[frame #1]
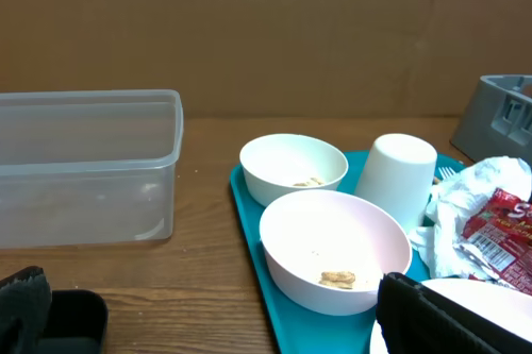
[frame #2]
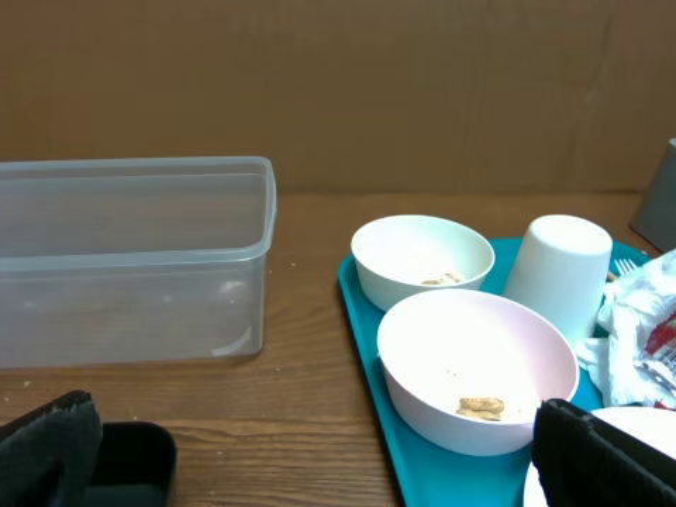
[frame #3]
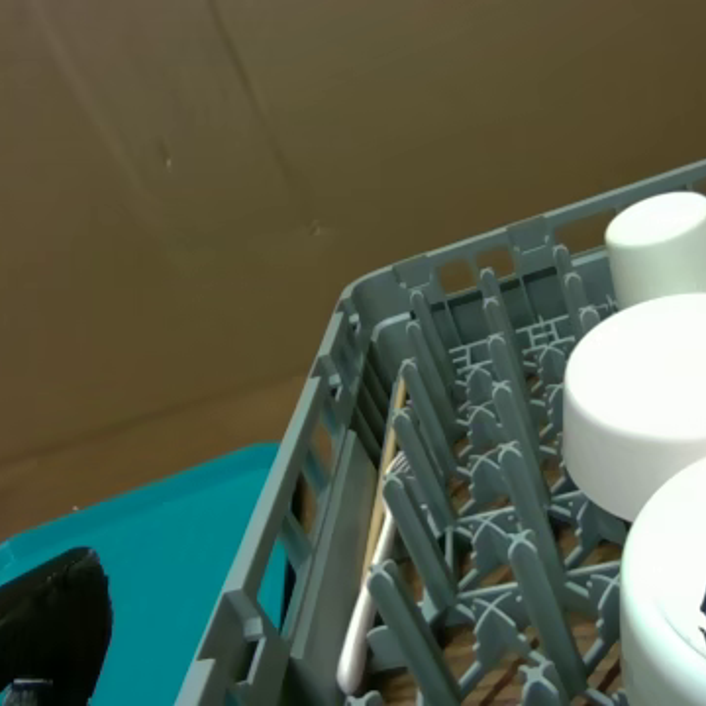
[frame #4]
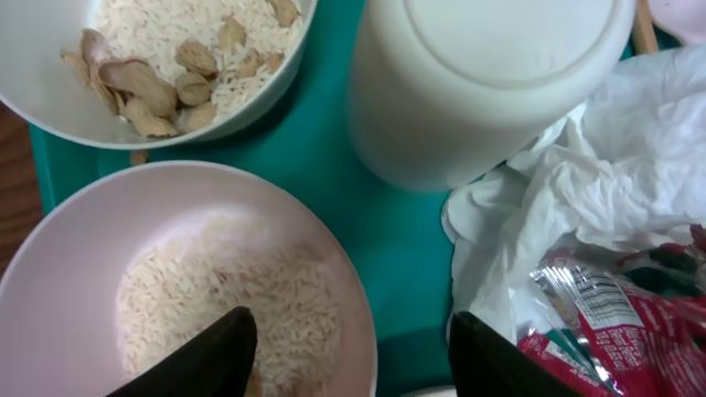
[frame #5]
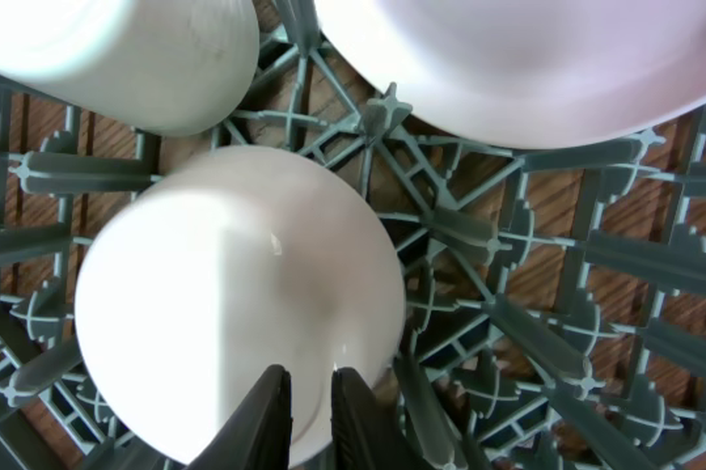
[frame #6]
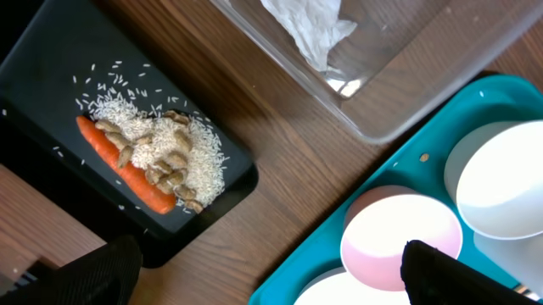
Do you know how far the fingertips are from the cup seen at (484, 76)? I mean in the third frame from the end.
2.7 inches

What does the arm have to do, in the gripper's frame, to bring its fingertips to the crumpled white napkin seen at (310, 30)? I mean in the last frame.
Right: 1.2 inches, up: 2.5 inches and forward: 6.7 inches

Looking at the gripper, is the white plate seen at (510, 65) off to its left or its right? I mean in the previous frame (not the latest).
Right

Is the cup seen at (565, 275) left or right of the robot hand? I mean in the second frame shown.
Right

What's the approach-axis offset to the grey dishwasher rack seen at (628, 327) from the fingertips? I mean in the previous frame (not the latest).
3.9 inches

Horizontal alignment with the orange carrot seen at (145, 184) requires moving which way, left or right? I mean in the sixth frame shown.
Left

